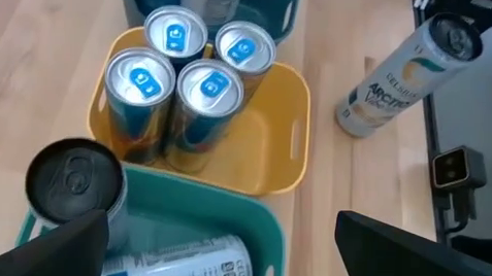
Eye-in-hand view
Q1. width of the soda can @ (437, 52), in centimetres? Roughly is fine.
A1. roughly 5 centimetres

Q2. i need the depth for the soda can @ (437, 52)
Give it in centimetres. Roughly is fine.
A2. 29 centimetres or so.

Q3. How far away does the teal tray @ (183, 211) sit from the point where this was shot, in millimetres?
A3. I'd estimate 331 millimetres.

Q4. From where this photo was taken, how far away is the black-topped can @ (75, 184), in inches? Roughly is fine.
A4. Maybe 7 inches.

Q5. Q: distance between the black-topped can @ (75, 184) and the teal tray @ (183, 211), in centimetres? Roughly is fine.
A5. It's about 15 centimetres.

